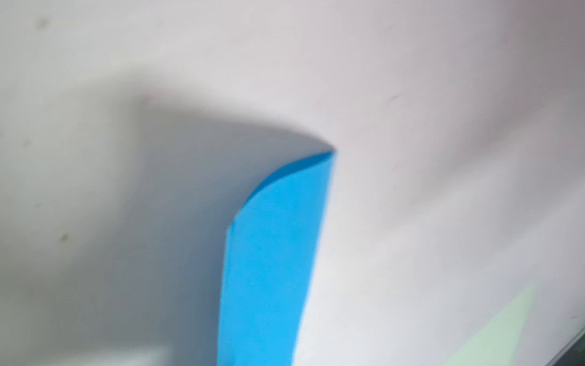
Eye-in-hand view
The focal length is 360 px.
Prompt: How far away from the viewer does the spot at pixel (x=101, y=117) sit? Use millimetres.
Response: The image puts the spot at pixel (x=101, y=117) at a depth of 64 mm.

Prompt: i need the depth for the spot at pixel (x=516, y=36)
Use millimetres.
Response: Measured from the camera, the spot at pixel (x=516, y=36) is 141 mm away.

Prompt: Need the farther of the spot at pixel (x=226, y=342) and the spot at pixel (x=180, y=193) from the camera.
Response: Of the spot at pixel (x=226, y=342) and the spot at pixel (x=180, y=193), the more remote from the camera is the spot at pixel (x=226, y=342).

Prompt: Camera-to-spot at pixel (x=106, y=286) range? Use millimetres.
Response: The spot at pixel (x=106, y=286) has a depth from the camera of 79 mm.

